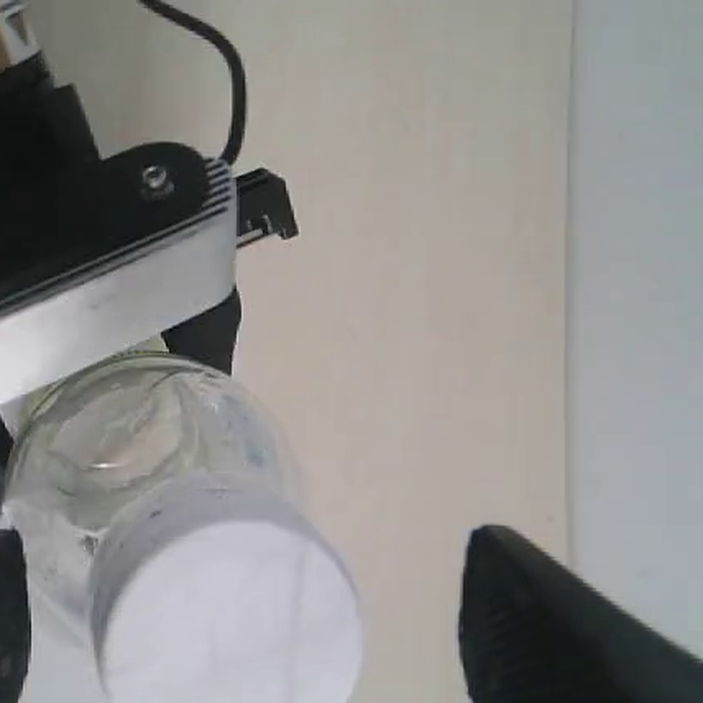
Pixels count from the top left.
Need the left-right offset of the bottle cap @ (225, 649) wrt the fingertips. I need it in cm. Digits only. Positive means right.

-0.4

